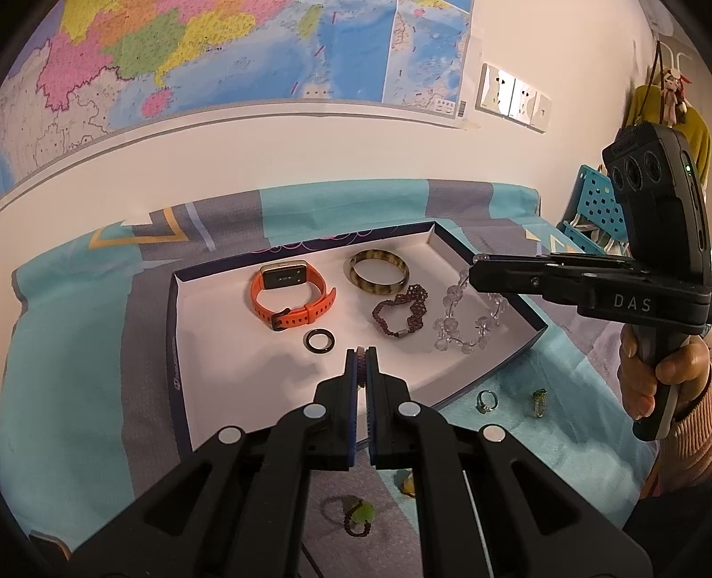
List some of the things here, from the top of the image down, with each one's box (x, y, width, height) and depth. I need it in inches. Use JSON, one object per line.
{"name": "white shallow box", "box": [167, 222, 380, 233], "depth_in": 7.1}
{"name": "brown bangle", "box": [348, 249, 61, 46], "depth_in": 10.1}
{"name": "orange smart watch", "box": [251, 260, 85, 71], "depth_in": 9.5}
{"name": "green jeweled ring", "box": [533, 388, 14, 30], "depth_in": 7.1}
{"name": "green jeweled ring", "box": [344, 499, 31, 38], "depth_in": 4.5}

